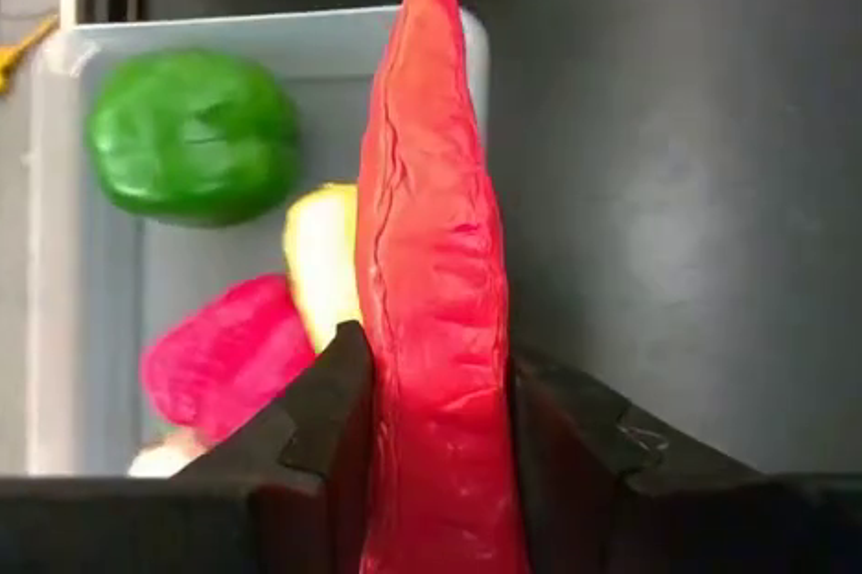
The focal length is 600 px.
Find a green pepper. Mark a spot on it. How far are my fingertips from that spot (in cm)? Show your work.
Where the fingertips would meet: pixel (434, 353), depth ~ 11.0 cm
Green pepper: pixel (194, 137), depth ~ 23.2 cm
Ahead = object depth - fingertip depth = 23.2 - 11.0 = 12.2 cm
Right of the fingertips ~ -8.2 cm
Down from the fingertips ~ -6.3 cm
Straight-line distance = sqrt(ahead**2 + right**2 + down**2) = sqrt(12.2**2 + (-8.2)**2 + (-6.3)**2) = 16.0 cm
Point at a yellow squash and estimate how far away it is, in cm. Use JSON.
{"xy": [321, 252], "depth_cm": 21.8}
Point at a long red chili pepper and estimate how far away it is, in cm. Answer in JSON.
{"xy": [430, 262], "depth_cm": 8.9}
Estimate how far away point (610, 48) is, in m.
0.265
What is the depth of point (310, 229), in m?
0.218
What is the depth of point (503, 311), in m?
0.090
